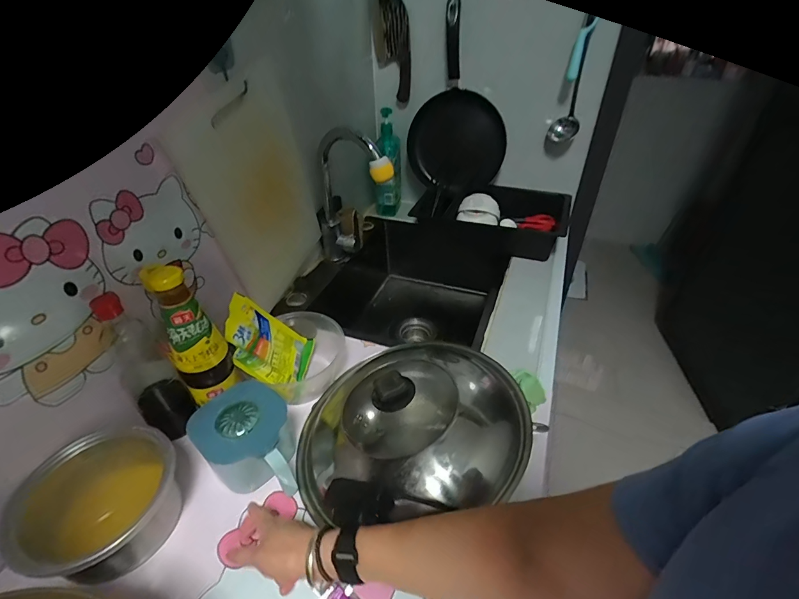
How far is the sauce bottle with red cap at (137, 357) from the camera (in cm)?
51.9
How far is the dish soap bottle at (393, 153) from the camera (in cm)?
105.2
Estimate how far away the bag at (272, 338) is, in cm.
62.7
